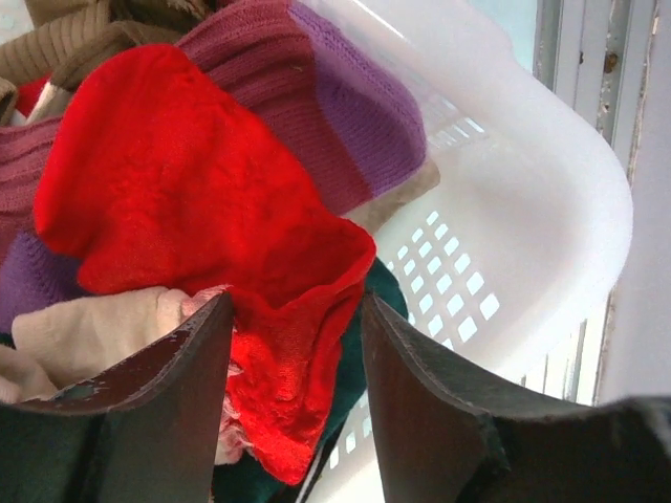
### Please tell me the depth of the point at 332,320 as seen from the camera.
I'd estimate 14 cm.

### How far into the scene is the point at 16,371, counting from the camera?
13 cm.

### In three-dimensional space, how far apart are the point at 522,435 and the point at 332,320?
Roughly 10 cm in a straight line.

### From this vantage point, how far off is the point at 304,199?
It's 14 cm away.

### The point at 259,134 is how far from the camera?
It's roughly 13 cm from the lens.

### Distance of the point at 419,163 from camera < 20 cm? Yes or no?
yes

